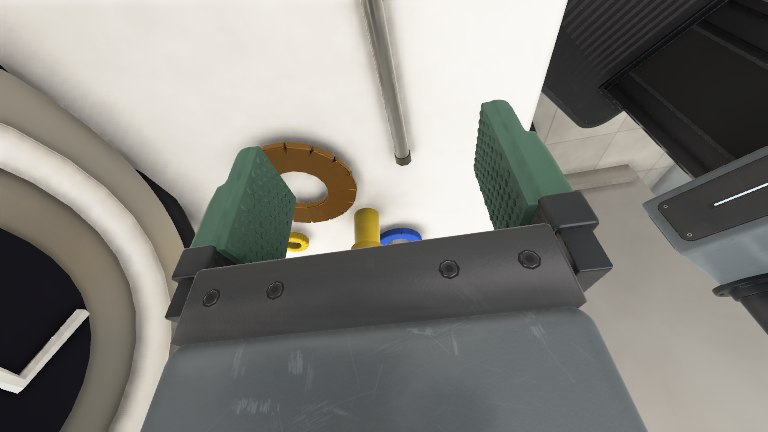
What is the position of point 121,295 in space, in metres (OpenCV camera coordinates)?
(-0.207, 0.063, 0.214)

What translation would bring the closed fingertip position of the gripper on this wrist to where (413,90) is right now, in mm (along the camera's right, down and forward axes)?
(27, -66, 73)

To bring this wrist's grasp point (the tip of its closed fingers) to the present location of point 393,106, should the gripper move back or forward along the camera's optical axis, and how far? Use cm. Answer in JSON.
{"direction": "forward", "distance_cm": 6.9}

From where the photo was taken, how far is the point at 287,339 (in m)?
0.06

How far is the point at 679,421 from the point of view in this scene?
2.752ft

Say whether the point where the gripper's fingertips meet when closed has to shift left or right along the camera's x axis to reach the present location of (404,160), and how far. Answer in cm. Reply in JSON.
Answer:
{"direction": "right", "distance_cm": 2.3}

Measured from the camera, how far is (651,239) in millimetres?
1163

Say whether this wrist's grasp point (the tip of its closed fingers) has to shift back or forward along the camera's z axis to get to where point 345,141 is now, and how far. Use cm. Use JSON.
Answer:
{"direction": "forward", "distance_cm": 10.7}

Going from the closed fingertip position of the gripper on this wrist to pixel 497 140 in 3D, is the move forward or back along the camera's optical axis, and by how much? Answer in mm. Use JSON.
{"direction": "back", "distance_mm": 34}

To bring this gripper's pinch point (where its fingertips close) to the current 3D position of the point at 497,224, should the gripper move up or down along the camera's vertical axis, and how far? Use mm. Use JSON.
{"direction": "down", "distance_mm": 31}

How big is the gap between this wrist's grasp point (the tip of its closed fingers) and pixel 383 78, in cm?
8.3

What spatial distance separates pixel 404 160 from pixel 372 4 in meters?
0.12

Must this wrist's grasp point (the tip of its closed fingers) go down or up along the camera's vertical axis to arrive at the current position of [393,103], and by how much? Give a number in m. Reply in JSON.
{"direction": "up", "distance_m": 0.054}

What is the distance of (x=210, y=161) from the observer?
0.803 ft

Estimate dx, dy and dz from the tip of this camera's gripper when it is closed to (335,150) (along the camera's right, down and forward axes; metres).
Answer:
(-0.039, -0.031, 0.114)

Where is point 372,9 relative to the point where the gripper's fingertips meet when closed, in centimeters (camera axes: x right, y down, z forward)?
(-0.2, -8.6, 2.1)

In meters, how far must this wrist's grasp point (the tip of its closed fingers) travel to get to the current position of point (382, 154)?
0.12

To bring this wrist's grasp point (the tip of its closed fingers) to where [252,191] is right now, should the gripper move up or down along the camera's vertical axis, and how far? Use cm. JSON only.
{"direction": "down", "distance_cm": 1.8}
